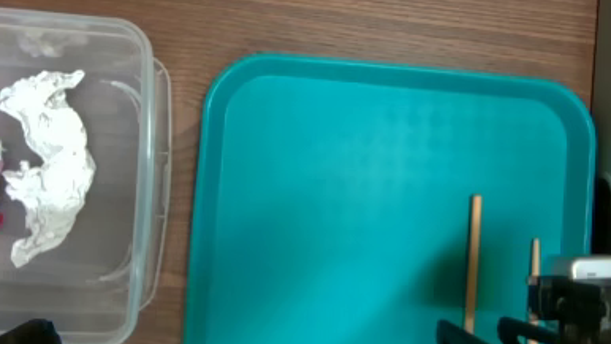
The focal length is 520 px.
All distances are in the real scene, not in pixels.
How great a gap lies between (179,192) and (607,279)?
283mm

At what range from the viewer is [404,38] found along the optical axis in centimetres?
40.5

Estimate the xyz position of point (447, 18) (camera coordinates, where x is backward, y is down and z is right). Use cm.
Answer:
(-40.9, -12.3, 11.3)

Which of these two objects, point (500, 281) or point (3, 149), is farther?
point (500, 281)

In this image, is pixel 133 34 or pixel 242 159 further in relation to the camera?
pixel 242 159

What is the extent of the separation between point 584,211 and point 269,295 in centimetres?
25.3

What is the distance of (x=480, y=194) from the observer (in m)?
0.405

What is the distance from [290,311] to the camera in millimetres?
393

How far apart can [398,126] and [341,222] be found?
0.087m

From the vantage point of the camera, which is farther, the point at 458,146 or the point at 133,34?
the point at 458,146

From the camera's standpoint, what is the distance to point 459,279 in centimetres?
40.3

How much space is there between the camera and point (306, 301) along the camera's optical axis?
0.394 metres

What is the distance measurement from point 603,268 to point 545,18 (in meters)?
0.236

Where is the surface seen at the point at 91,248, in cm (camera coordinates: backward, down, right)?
(-38.0, 5.6, -15.8)

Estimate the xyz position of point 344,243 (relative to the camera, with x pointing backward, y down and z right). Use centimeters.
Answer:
(-39.7, 5.5, 3.0)

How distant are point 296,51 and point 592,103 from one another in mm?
245

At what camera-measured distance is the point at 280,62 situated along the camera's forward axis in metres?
0.385

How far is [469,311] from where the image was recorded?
402 mm

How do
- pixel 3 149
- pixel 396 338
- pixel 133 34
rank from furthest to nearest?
pixel 396 338 → pixel 3 149 → pixel 133 34

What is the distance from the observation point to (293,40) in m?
0.399

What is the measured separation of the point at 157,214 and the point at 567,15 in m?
0.364

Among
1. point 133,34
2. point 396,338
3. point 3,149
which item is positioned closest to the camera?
point 133,34

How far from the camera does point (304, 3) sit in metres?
0.400
